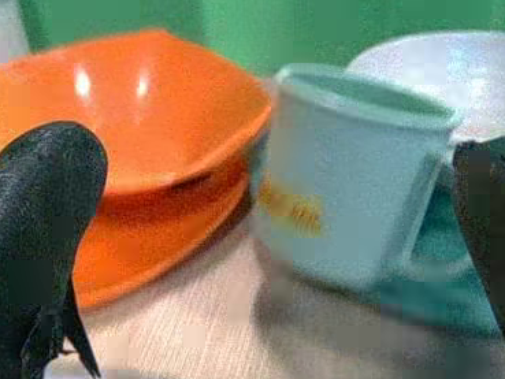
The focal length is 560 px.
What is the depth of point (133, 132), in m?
0.388
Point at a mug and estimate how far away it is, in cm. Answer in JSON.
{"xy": [359, 148], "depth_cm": 22.1}
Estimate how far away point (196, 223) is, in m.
0.305
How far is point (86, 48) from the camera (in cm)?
39.4
